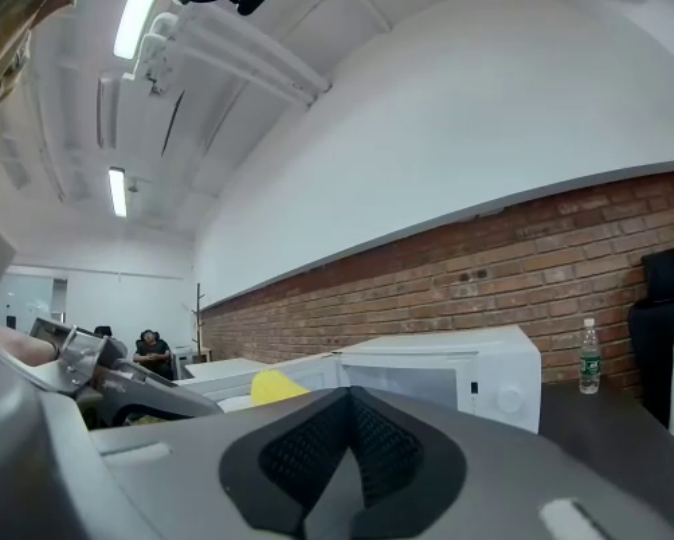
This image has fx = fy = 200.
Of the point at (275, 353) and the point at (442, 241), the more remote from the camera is the point at (275, 353).
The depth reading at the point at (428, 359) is 33 centimeters.
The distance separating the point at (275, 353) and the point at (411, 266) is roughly 129 centimeters.
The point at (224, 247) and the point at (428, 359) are 249 centimeters apart.
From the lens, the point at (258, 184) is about 181 centimeters away.
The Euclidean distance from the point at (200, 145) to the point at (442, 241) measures 274 centimeters.
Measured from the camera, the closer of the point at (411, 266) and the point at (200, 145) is the point at (411, 266).
